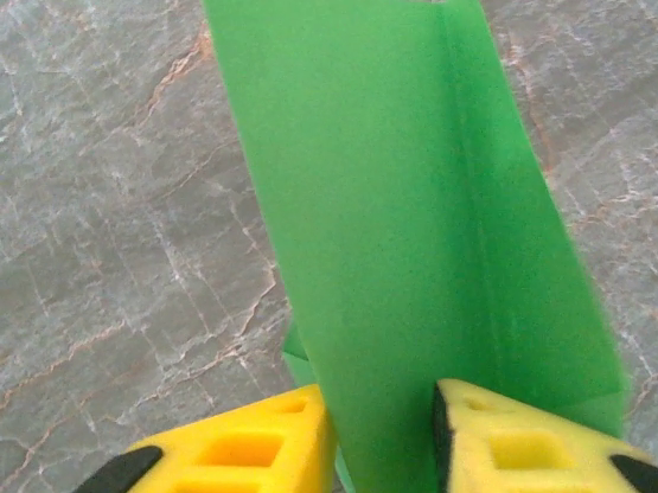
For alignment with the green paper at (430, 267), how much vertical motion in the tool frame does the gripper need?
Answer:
20 mm up
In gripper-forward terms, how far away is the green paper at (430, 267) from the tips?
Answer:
21 mm
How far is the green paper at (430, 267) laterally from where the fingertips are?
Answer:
11 mm to the right
